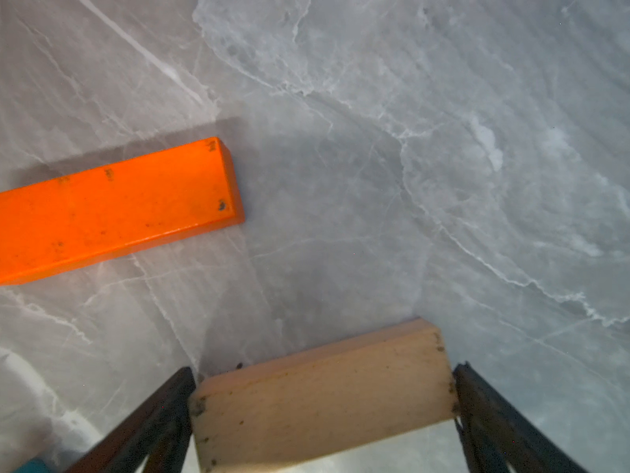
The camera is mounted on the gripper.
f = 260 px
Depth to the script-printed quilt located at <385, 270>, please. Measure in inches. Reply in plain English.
The camera can't see the script-printed quilt from here.
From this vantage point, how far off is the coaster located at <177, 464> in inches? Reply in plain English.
I don't see the coaster anywhere in the frame.
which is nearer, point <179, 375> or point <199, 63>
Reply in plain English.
Point <179, 375>, it seems.
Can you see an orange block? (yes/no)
Yes
